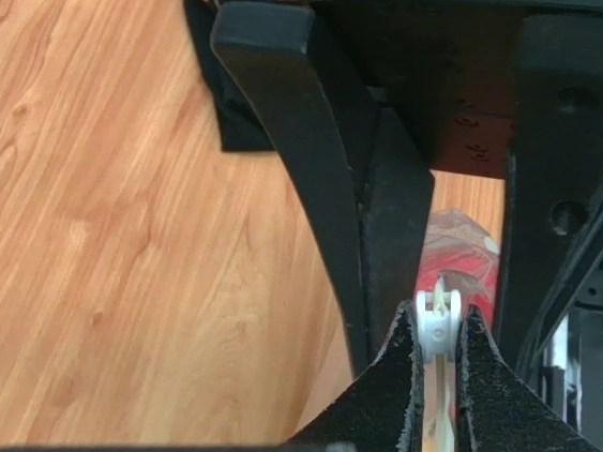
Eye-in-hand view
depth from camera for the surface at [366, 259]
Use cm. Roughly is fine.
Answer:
17 cm
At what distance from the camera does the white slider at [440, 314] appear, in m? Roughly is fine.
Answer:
0.14 m
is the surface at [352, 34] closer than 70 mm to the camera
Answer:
no
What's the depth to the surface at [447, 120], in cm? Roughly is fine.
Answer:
16 cm
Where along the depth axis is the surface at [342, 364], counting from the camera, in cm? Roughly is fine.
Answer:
46 cm
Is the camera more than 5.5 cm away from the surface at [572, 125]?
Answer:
yes
